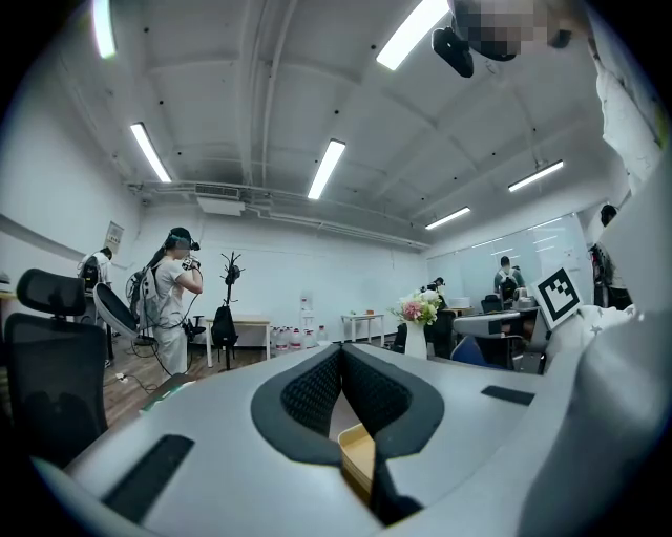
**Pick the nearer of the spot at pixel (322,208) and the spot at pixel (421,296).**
the spot at pixel (421,296)

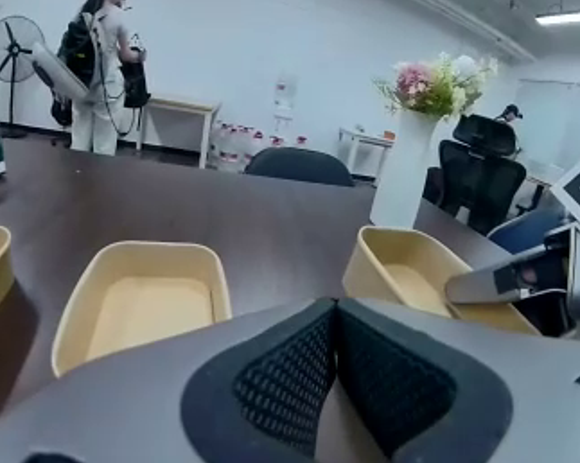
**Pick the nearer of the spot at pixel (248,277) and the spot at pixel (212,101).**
the spot at pixel (248,277)

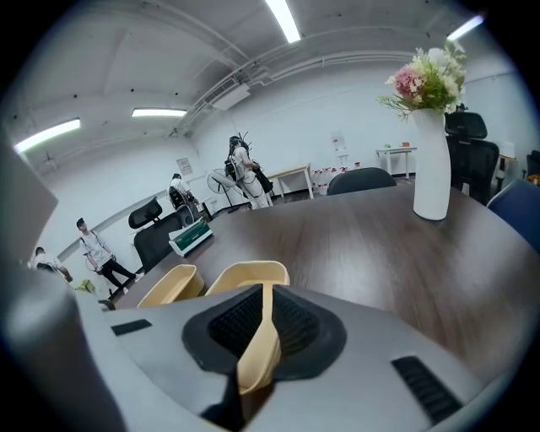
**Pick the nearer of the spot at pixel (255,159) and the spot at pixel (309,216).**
the spot at pixel (309,216)

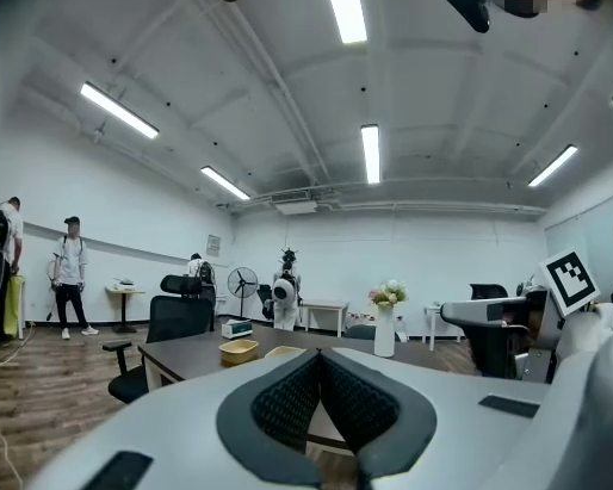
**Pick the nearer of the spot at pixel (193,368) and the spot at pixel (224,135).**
the spot at pixel (193,368)

